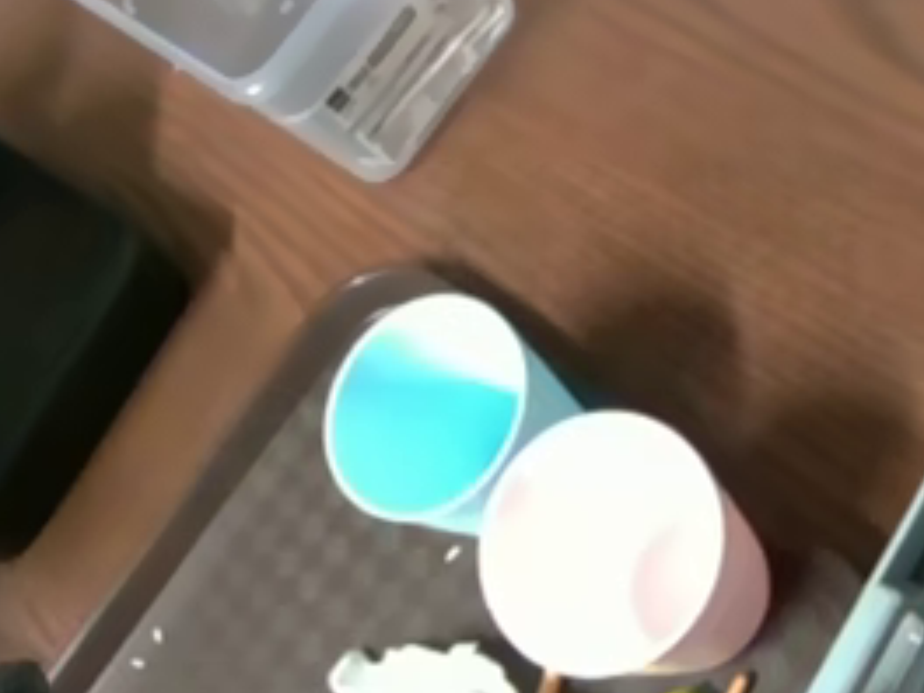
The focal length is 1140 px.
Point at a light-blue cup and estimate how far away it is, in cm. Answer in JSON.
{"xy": [446, 393], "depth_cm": 40.6}
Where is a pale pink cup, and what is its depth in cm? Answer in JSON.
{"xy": [624, 568], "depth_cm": 36.2}
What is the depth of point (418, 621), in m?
0.437
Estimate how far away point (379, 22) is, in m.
0.474
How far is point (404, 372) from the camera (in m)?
0.395
